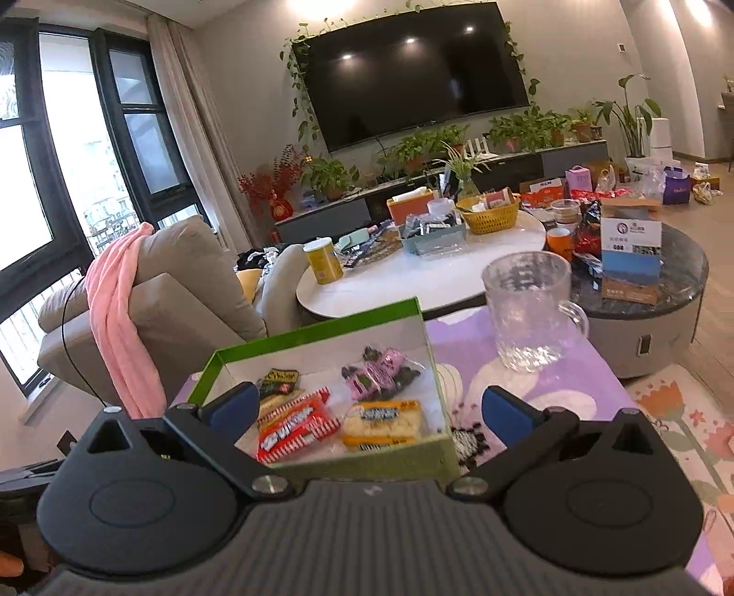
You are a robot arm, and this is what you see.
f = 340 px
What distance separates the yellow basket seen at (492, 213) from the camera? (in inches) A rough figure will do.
~35 inches
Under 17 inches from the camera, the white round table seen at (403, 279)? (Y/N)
N
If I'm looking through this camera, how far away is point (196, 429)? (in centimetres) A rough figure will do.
~7 centimetres
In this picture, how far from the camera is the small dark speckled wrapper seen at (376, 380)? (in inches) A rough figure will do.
~13 inches
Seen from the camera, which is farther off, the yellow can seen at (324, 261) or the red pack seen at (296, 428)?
The yellow can
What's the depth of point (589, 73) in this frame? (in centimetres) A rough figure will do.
~189 centimetres
